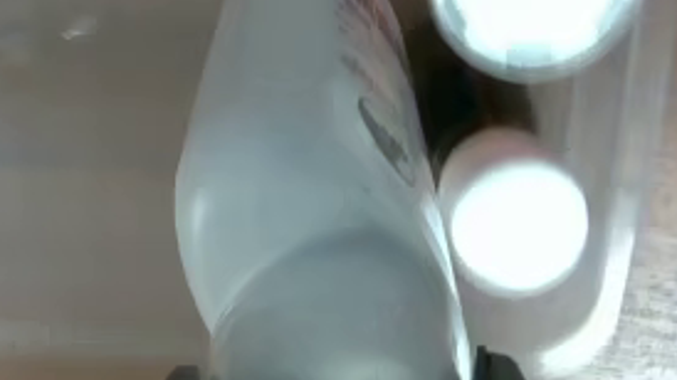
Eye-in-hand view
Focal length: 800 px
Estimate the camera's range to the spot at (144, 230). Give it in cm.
30.7 cm.
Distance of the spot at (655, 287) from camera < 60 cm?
Yes.
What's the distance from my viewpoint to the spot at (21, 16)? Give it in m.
0.277 m.
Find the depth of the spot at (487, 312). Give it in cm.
31.6 cm.
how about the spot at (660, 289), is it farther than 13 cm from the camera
Yes.
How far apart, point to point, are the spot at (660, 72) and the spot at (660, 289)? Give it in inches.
3.3 in.
